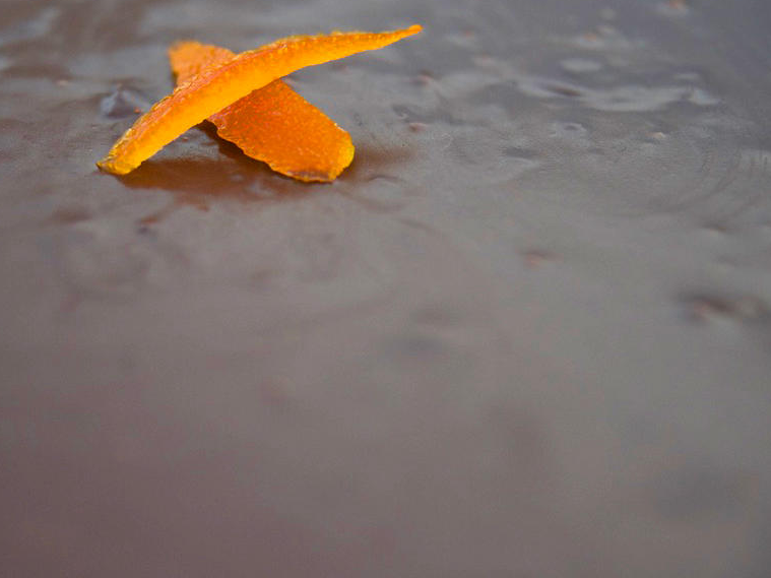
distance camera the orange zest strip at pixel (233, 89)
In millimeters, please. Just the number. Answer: 168
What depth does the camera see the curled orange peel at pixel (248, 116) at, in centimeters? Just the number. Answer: 17.7
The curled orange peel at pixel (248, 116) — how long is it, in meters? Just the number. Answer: 0.045
